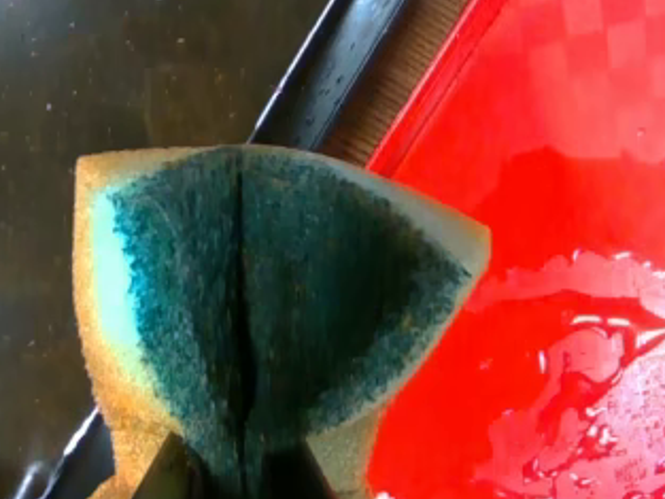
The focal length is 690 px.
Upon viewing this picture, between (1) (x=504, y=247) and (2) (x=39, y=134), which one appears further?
(1) (x=504, y=247)

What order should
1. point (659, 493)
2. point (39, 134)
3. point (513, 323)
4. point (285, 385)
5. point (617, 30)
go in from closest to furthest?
point (285, 385), point (39, 134), point (617, 30), point (513, 323), point (659, 493)

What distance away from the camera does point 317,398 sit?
0.277 ft

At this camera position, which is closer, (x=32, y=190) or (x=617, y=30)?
(x=32, y=190)

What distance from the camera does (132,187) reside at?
3.21 inches

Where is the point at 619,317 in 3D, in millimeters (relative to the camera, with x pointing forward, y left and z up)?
(246, -95, -22)

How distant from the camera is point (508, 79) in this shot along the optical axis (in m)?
0.213

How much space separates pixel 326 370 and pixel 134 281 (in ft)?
0.083

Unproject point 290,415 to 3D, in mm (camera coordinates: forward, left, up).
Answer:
(84, 5, -20)

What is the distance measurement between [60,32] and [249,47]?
5.3cm

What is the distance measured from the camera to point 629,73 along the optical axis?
0.221m

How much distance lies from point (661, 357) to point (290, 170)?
0.207 m

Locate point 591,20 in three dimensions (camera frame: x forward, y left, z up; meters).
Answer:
(0.213, -0.076, 0.069)

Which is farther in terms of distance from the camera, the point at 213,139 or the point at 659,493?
the point at 659,493

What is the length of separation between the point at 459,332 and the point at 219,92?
11.1 cm

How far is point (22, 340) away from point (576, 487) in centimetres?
20.0

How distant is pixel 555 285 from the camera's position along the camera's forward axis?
0.780 feet

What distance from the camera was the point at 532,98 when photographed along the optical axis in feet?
0.710

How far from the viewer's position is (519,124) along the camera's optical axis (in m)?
0.218

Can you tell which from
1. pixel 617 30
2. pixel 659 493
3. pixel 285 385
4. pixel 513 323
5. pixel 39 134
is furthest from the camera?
pixel 659 493

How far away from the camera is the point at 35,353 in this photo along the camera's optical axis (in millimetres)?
208

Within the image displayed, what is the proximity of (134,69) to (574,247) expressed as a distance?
15.0 cm

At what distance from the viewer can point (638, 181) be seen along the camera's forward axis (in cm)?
23.2
